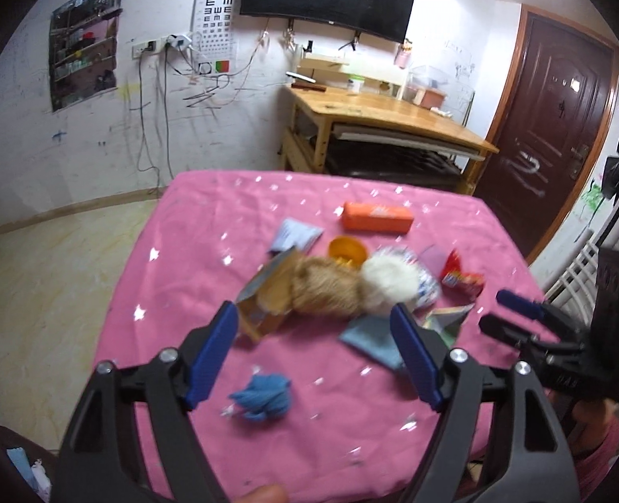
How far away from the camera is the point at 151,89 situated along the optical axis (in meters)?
0.923

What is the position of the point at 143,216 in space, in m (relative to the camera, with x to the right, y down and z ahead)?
(-1.064, -0.221, 1.302)

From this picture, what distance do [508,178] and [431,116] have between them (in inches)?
36.01

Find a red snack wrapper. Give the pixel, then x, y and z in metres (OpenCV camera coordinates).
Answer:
[462, 278], at (0.165, 0.031, 0.228)

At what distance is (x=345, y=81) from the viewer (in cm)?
120.7

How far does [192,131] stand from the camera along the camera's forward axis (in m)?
1.207

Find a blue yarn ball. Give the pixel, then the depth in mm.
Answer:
(263, 397), 130 mm

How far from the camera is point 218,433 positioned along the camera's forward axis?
127mm

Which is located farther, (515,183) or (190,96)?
(515,183)

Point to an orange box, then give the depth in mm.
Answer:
(376,218), 286 mm

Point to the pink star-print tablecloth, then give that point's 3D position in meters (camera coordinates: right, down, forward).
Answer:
[198,274], at (-0.107, 0.022, 0.219)

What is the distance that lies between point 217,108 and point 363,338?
4.702 ft

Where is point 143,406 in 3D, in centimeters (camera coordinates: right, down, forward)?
(-12.4, 11.7, 12.4)

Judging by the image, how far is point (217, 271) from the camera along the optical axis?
22.6 centimetres

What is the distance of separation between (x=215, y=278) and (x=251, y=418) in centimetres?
13.4

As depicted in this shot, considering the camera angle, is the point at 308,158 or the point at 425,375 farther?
the point at 308,158

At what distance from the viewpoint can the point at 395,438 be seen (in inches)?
5.35

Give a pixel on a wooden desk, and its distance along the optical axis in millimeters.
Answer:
[390, 110], 934 millimeters

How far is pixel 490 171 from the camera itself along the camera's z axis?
154.5cm

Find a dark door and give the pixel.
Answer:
(549,126)

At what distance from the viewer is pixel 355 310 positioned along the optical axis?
19.4cm

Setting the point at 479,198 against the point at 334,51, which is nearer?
the point at 334,51

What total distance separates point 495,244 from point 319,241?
0.308 meters
